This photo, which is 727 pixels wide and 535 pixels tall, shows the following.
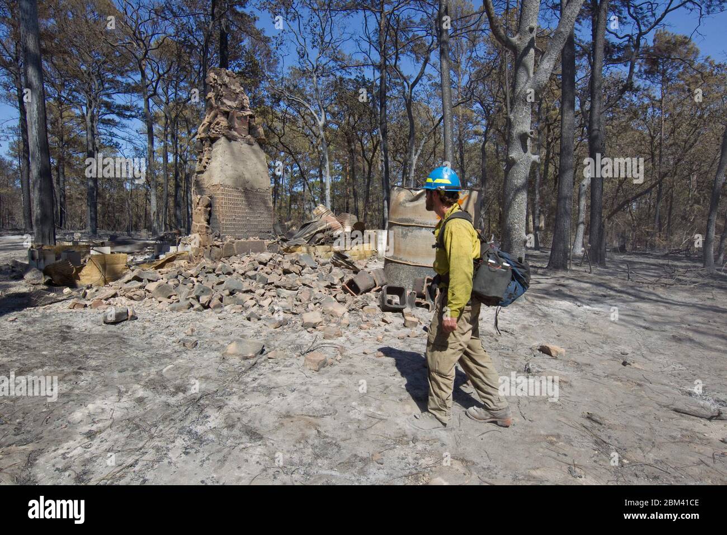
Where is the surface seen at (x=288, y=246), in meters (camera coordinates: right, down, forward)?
(-1.96, -0.55, 9.56)

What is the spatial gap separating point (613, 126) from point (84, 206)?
52.0m

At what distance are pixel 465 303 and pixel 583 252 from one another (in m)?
14.5

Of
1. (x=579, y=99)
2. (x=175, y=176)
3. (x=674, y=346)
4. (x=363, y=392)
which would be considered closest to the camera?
(x=363, y=392)

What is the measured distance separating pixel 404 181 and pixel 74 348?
850 inches

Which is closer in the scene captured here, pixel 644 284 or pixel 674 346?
pixel 674 346

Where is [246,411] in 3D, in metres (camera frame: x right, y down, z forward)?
(-0.97, 1.19, 3.03)

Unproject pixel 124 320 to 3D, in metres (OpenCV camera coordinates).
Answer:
(-3.54, 0.79, 5.46)

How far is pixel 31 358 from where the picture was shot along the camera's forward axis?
4070 millimetres

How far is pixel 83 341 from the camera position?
4648 mm

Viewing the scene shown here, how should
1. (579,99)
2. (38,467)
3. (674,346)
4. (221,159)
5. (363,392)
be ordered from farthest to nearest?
1. (579,99)
2. (221,159)
3. (674,346)
4. (363,392)
5. (38,467)

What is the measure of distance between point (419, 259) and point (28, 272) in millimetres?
8069

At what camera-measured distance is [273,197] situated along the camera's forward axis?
108ft

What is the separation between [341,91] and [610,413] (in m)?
21.5

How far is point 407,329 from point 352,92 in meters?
19.2

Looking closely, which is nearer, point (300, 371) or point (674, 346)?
point (300, 371)

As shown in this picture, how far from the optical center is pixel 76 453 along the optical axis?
97.5 inches

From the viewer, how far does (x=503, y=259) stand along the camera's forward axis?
3127 millimetres

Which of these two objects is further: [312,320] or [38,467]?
[312,320]

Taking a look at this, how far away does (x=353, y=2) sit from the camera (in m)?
17.3

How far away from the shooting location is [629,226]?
89.4ft

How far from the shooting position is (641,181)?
2517 centimetres
